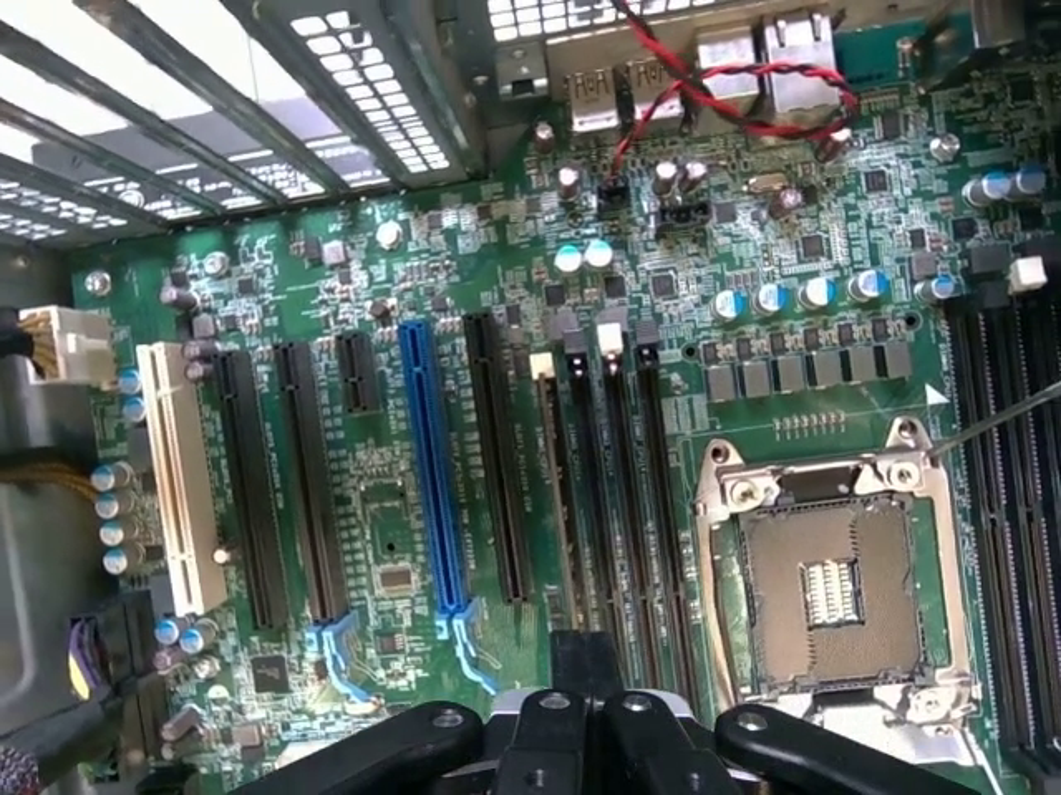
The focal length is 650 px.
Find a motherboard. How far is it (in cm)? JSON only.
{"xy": [418, 431], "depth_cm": 20.1}
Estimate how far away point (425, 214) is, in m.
0.21
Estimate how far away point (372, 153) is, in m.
0.17
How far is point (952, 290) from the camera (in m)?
0.19
